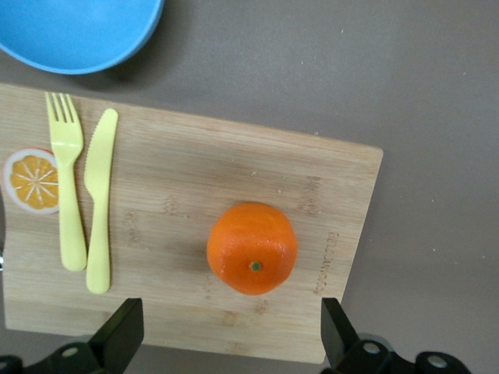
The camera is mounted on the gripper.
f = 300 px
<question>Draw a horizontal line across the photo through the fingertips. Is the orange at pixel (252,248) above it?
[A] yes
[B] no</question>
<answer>[A] yes</answer>
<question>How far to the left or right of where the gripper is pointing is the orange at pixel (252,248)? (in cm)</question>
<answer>1.0 centimetres to the right.</answer>
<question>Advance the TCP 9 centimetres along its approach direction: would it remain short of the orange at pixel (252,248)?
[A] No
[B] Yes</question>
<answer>[A] No</answer>
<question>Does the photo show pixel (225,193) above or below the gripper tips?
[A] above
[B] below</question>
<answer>[A] above</answer>
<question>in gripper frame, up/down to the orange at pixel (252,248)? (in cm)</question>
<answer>1.3 centimetres up.</answer>
